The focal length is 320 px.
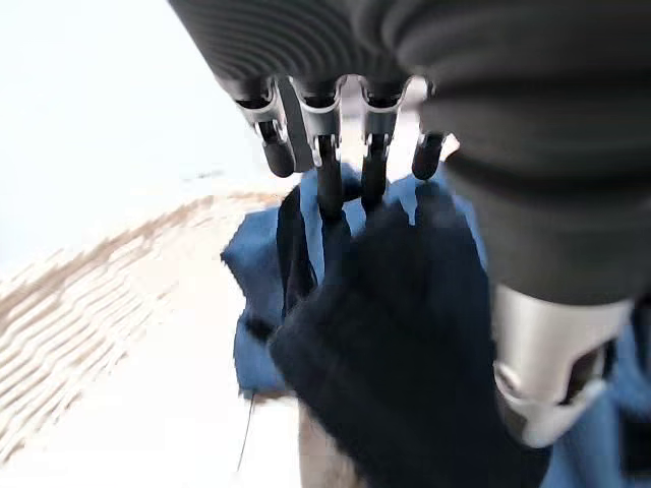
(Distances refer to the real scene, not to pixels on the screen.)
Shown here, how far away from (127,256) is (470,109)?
0.176 metres

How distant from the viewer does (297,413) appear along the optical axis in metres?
0.136

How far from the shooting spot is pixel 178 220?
189 mm

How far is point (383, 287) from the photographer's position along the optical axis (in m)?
0.115

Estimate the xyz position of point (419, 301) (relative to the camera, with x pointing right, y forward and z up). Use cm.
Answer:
(3.1, 11.4, -1.4)

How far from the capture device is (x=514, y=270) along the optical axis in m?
0.062

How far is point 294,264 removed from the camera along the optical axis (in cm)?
13.5

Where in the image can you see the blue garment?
(259, 305)

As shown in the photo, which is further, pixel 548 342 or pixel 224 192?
pixel 224 192

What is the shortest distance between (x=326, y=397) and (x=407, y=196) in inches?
3.42

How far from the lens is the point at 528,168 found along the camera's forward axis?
0.167ft

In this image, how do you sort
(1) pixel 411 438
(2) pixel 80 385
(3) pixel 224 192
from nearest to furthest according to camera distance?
(1) pixel 411 438
(2) pixel 80 385
(3) pixel 224 192

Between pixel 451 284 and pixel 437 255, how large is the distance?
0.038 ft

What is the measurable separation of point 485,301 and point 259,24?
10.3cm

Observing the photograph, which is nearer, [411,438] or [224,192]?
[411,438]

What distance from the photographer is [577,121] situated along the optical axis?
0.143 feet

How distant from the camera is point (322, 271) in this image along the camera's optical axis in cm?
13.0

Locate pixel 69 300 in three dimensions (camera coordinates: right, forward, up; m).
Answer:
(-0.122, 0.148, -0.018)
